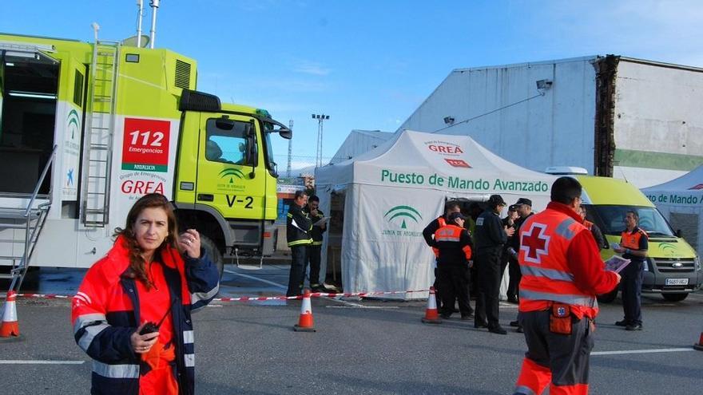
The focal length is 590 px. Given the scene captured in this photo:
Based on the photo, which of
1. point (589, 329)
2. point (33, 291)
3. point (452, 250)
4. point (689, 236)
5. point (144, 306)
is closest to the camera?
point (144, 306)

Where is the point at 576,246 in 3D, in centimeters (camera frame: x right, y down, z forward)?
(139, 30, 360)

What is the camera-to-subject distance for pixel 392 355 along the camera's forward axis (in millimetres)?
6293

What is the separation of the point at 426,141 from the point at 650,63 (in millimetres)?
13623

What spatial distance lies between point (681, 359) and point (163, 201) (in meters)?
6.34

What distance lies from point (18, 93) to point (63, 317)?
13.3 ft

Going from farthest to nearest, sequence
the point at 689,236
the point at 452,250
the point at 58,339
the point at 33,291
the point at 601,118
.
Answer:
the point at 601,118 → the point at 689,236 → the point at 33,291 → the point at 452,250 → the point at 58,339

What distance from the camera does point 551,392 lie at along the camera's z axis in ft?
11.8

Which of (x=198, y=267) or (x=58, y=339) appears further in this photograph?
(x=58, y=339)

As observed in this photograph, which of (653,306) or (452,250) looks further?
(653,306)

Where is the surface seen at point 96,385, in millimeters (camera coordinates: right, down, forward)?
(-1068, 789, 2449)

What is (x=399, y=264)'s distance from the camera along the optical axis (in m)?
10.3

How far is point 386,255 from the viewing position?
33.7 feet

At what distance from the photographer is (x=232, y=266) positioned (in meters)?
15.5

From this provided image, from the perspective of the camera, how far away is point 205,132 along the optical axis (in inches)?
365

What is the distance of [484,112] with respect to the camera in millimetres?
26906

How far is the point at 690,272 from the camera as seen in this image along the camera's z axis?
11164 mm

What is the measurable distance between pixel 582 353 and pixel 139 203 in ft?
9.01

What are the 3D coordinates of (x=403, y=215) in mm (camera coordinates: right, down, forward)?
(922, 324, 10305)

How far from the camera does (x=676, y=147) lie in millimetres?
21672

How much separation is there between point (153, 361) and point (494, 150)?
25.1 meters

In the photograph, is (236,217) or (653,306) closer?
(236,217)

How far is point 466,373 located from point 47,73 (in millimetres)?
7276
